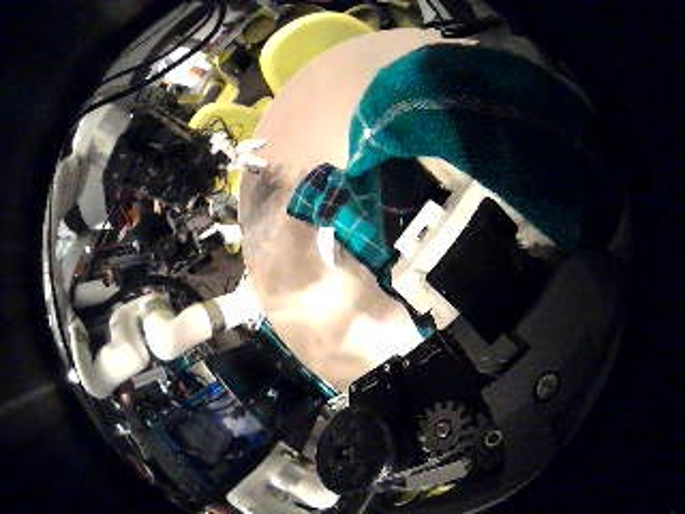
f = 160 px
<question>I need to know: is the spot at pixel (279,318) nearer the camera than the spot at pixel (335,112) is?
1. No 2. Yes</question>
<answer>1</answer>
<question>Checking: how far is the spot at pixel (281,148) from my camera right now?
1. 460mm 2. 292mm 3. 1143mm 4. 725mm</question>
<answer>2</answer>
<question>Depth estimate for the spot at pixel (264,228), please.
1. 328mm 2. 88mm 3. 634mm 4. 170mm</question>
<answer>1</answer>
